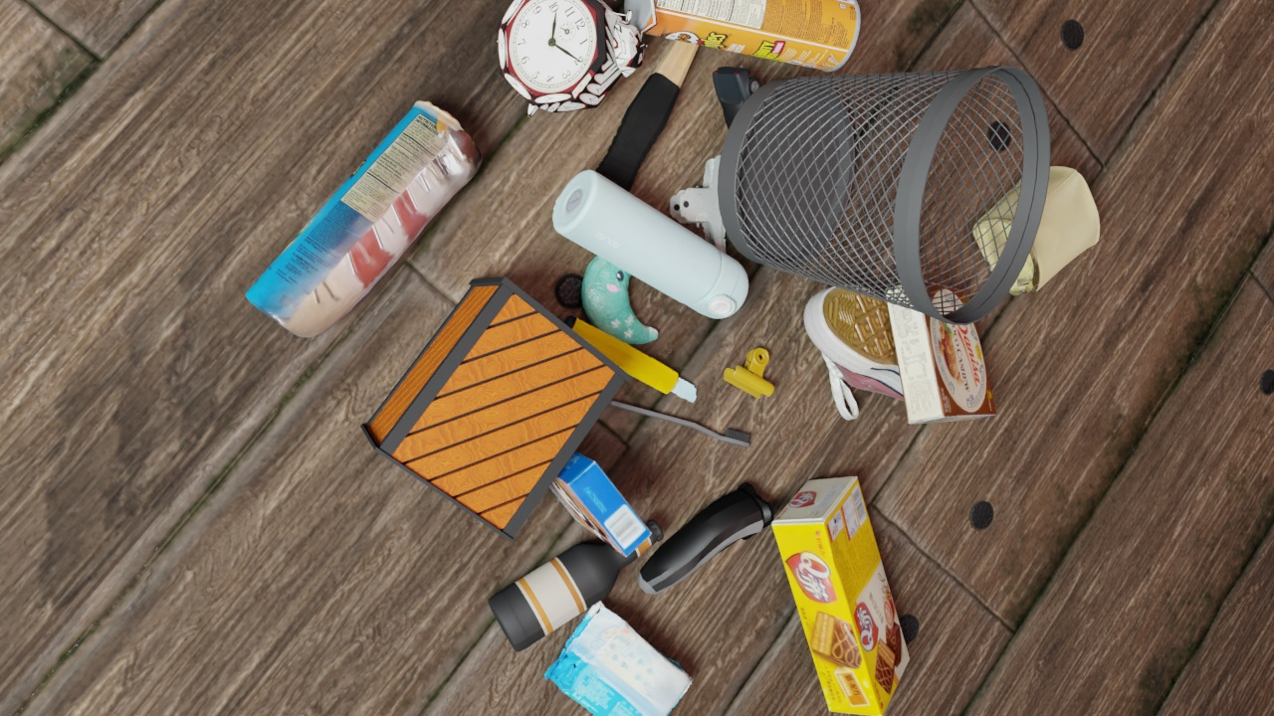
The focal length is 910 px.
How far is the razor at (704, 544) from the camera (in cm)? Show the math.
Opposite edges: (638, 584), (768, 504)
Physical span across the line of sight ≈ 15.9 cm
Apparent span = √((768 - 638)² + (584 - 504)²) = 153 px
Distance = focal length · physical span / apparent span = 910 · 15.9 / 153 = 94.6 cm
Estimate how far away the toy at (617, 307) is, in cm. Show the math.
Opposite edges: (594, 256), (636, 345)
Physical span across the line of sight ≈ 9.7 cm
Apparent span = √((636 - 594)² + (345 - 256)²) = 98 px
Distance = focal length · physical span / apparent span = 910 · 9.7 / 98 = 90.1 cm
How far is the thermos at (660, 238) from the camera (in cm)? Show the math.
Opposite edges: (561, 192), (742, 306)
Physical span across the line of sight ≈ 20.5 cm
Apparent span = √((742 - 561)² + (306 - 192)²) = 214 px
Distance = focal length · physical span / apparent span = 910 · 20.5 / 214 = 87.2 cm
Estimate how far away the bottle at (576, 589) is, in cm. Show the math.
Opposite edges: (504, 633), (645, 548)
Physical span across the line of sight ≈ 16.2 cm
Apparent span = √((645 - 504)² + (633 - 548)²) = 165 px
Distance = focal length · physical span / apparent span = 910 · 16.2 / 165 = 89.3 cm
